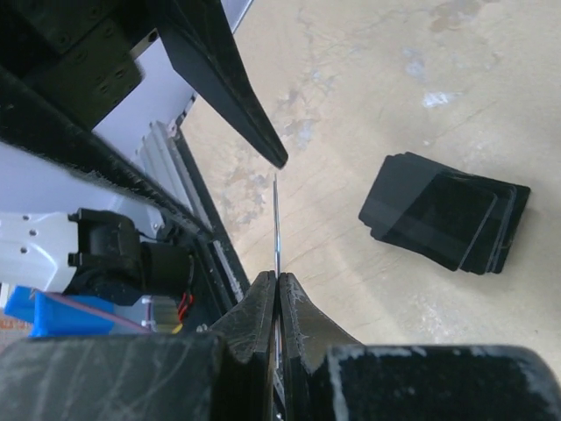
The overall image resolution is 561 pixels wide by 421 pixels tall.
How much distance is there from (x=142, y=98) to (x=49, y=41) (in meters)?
0.52

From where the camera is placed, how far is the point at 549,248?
0.717 ft

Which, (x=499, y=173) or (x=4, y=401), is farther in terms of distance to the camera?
(x=499, y=173)

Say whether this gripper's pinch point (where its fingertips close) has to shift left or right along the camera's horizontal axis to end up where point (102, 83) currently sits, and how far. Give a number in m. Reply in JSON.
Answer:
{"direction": "left", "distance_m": 0.075}

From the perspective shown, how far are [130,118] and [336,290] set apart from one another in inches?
18.79

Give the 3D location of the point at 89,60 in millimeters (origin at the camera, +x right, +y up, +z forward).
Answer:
(-74, 58, 147)

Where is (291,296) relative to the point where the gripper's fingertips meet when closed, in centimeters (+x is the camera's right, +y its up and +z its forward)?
(0.4, 0.4, -3.9)

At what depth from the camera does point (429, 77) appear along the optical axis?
296mm

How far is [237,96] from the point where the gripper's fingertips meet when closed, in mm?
75

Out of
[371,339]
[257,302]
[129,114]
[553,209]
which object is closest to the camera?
[257,302]

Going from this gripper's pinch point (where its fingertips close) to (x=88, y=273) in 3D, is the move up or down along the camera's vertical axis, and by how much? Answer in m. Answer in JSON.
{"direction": "down", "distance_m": 0.031}

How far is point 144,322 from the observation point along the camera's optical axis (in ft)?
1.73

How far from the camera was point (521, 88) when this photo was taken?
0.25 meters

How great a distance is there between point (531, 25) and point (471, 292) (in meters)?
0.18

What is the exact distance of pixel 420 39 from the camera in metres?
0.31

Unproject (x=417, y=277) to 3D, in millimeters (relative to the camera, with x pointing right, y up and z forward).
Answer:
(99, -48, 273)

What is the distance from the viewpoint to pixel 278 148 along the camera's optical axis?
0.17 meters

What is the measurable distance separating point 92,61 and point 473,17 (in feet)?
0.87

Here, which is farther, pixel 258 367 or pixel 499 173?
pixel 499 173

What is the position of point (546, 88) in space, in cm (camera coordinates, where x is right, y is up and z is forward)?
(16.7, 7.7, 23.5)

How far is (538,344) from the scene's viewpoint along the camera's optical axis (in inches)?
8.38

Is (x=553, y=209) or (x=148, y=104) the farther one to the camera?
(x=148, y=104)

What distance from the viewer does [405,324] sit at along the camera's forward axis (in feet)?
0.89

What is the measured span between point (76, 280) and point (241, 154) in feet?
0.72

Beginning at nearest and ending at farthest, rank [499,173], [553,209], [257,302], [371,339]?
[257,302]
[553,209]
[499,173]
[371,339]

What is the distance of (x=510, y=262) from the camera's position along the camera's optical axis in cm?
23.1

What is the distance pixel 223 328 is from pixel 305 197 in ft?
0.94
